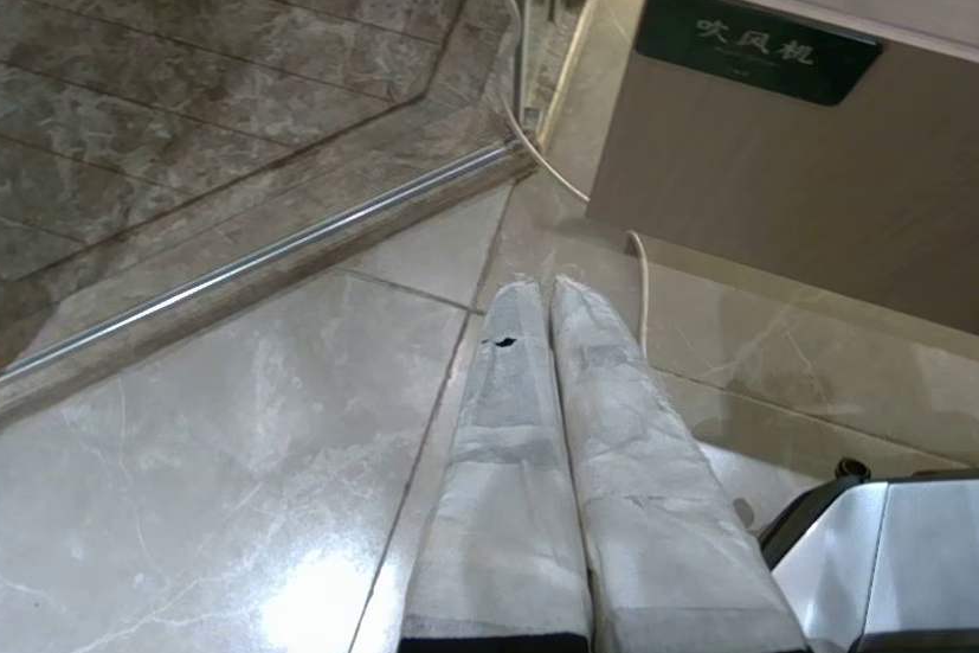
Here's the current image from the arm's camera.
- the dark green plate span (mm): 94
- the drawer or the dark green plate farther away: drawer
